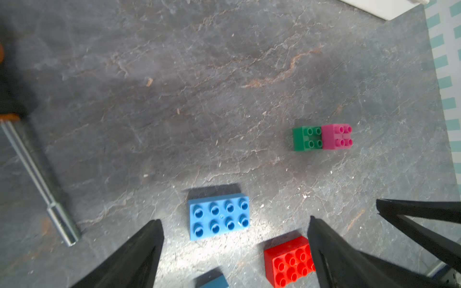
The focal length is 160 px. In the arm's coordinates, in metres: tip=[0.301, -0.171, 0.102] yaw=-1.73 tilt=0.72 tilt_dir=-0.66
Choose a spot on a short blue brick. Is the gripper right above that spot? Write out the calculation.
Short blue brick: pixel (218, 214)
Spot straight below the gripper: (205, 205)
Gap right in the picture ≈ 0.013 m
Gap up in the picture ≈ -0.009 m
Picture right, in the arm's axes = (cos(yaw), sin(yaw)) = (cos(-1.73), sin(-1.73)) = (-0.159, -0.987)
Picture up, in the arm's axes = (-sin(yaw), cos(yaw)) = (0.987, -0.159)
Move = gap right * picture right + gap up * picture up = 0.013 * (-0.159, -0.987) + (-0.009) * (0.987, -0.159) = (-0.011, -0.011) m
Goal = tip + move = (0.301, -0.171) + (-0.011, -0.011) = (0.290, -0.182) m
Length of the move = sqrt((-0.011)^2 + (-0.011)^2) = 0.016 m
Lined up (within 0.02 m)? 0.016 < 0.02, so yes
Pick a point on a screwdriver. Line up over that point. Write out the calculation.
Screwdriver: pixel (56, 210)
Spot straight below the gripper: (205, 205)
Gap right in the picture ≈ -0.116 m
Gap up in the picture ≈ 0.004 m
Picture right, in the arm's axes = (cos(yaw), sin(yaw)) = (cos(-1.73), sin(-1.73)) = (-0.159, -0.987)
Picture up, in the arm's axes = (-sin(yaw), cos(yaw)) = (0.987, -0.159)
Move = gap right * picture right + gap up * picture up = -0.116 * (-0.159, -0.987) + 0.004 * (0.987, -0.159) = (0.022, 0.114) m
Goal = tip + move = (0.301, -0.171) + (0.022, 0.114) = (0.323, -0.057) m
Length of the move = sqrt(0.022^2 + 0.114^2) = 0.116 m
Lined up before moving (within 0.02 m)? 0.116 >= 0.02, so no
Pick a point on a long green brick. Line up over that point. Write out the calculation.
Long green brick: pixel (306, 134)
Spot straight below the gripper: (205, 205)
Gap right in the picture ≈ 0.133 m
Gap up in the picture ≈ 0.074 m
Picture right, in the arm's axes = (cos(yaw), sin(yaw)) = (cos(-1.73), sin(-1.73)) = (-0.159, -0.987)
Picture up, in the arm's axes = (-sin(yaw), cos(yaw)) = (0.987, -0.159)
Move = gap right * picture right + gap up * picture up = 0.133 * (-0.159, -0.987) + 0.074 * (0.987, -0.159) = (0.052, -0.143) m
Goal = tip + move = (0.301, -0.171) + (0.052, -0.143) = (0.353, -0.314) m
Length of the move = sqrt(0.052^2 + (-0.143)^2) = 0.152 m
Lined up before moving (within 0.02 m)? 0.152 >= 0.02, so no
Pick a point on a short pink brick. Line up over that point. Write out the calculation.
Short pink brick: pixel (336, 139)
Spot straight below the gripper: (205, 205)
Gap right in the picture ≈ 0.167 m
Gap up in the picture ≈ 0.067 m
Picture right, in the arm's axes = (cos(yaw), sin(yaw)) = (cos(-1.73), sin(-1.73)) = (-0.159, -0.987)
Picture up, in the arm's axes = (-sin(yaw), cos(yaw)) = (0.987, -0.159)
Move = gap right * picture right + gap up * picture up = 0.167 * (-0.159, -0.987) + 0.067 * (0.987, -0.159) = (0.040, -0.175) m
Goal = tip + move = (0.301, -0.171) + (0.040, -0.175) = (0.341, -0.346) m
Length of the move = sqrt(0.040^2 + (-0.175)^2) = 0.180 m
Lined up before moving (within 0.02 m)? 0.180 >= 0.02, so no
